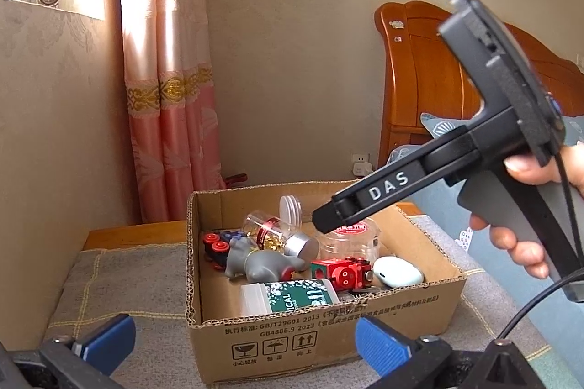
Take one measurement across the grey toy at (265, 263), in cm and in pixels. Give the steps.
Real size: about 7.9 cm
Endpoints: (227, 256), (302, 270)
Apparent size = sqrt((302 - 227)^2 + (270 - 256)^2) = 76 px
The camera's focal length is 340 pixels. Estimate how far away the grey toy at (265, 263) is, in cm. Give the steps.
Distance from the camera = focal length * real size / apparent size = 340 * 7.9 / 76 = 35.3 cm
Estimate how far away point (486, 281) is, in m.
0.371
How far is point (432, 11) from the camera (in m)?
1.067
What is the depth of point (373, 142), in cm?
144.3
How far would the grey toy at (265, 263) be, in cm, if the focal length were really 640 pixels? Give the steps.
Distance from the camera = focal length * real size / apparent size = 640 * 7.9 / 76 = 66.5 cm
